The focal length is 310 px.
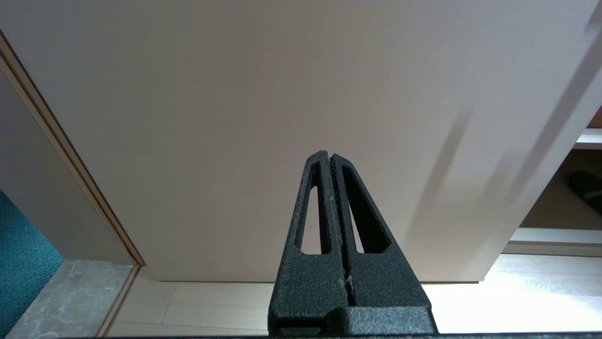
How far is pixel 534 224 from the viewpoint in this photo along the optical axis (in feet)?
3.128

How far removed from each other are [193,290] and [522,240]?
0.977 metres

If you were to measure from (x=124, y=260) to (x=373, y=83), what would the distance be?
84.9 centimetres

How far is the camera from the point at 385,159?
1.912 feet

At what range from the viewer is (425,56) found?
1.499 ft

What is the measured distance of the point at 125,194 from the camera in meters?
0.667

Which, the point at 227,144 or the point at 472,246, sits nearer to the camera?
the point at 227,144

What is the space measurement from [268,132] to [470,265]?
0.635 m

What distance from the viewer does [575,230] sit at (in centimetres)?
93.3

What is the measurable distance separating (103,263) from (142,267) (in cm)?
13.2

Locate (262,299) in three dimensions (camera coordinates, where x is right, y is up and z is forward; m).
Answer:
(-0.108, -0.327, 0.835)

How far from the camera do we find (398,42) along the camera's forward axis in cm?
44.5

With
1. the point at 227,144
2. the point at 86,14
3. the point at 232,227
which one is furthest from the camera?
the point at 232,227

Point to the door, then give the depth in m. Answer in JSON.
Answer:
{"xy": [264, 94], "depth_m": 0.505}

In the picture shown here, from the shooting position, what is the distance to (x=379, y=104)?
0.510m

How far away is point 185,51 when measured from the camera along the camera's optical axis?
462mm

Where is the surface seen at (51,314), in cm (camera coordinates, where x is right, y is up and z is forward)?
(-67.5, -36.3, 82.3)

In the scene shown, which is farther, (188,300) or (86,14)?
(188,300)
